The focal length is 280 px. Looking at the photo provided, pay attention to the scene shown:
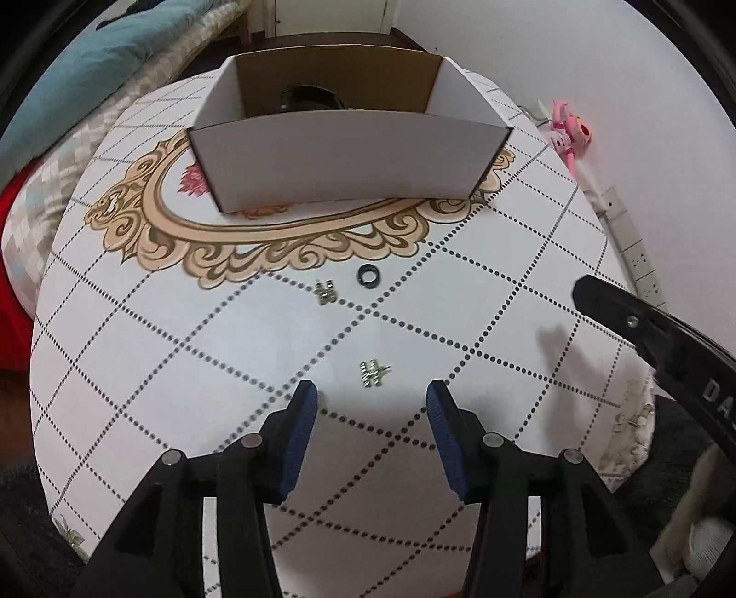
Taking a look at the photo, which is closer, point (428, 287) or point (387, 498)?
point (387, 498)

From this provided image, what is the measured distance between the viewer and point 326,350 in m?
0.139

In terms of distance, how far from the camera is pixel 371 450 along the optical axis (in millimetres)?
126

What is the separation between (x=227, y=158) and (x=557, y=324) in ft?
0.741

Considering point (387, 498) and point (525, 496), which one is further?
point (387, 498)

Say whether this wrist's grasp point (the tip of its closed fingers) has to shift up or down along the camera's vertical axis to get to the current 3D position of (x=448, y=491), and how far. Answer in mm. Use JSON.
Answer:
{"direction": "down", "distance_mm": 59}

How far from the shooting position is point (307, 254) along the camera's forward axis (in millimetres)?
154

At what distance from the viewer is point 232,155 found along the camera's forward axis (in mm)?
116

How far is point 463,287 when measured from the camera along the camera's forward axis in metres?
0.161

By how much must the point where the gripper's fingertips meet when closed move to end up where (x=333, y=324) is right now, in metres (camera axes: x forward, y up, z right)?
(0.013, 0.029, -0.018)

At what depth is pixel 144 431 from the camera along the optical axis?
0.108 m

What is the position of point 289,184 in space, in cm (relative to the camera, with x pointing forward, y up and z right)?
(14.7, 7.5, -4.7)

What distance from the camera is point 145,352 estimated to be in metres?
0.122

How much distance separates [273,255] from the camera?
152 mm

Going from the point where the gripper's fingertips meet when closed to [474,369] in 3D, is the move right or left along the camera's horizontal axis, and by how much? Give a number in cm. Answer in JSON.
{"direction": "right", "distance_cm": 5.7}

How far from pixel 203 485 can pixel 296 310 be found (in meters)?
0.098

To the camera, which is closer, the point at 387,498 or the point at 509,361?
the point at 387,498

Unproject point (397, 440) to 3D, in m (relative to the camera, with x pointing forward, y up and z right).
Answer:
(0.129, -0.063, 0.013)

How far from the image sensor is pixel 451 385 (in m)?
0.141

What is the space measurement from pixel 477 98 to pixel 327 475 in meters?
0.242

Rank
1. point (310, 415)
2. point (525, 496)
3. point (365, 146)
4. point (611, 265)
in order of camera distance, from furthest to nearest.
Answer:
point (611, 265), point (365, 146), point (310, 415), point (525, 496)

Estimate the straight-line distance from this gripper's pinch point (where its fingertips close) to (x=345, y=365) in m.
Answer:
0.017

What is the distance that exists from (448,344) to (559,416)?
0.307 feet

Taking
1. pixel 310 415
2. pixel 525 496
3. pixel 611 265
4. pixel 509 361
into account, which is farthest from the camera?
pixel 611 265

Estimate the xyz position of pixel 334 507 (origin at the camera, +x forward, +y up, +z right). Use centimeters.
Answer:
(11.3, -9.5, -1.8)

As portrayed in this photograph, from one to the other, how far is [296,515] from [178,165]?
10.10 inches

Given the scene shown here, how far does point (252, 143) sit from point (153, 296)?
105 millimetres
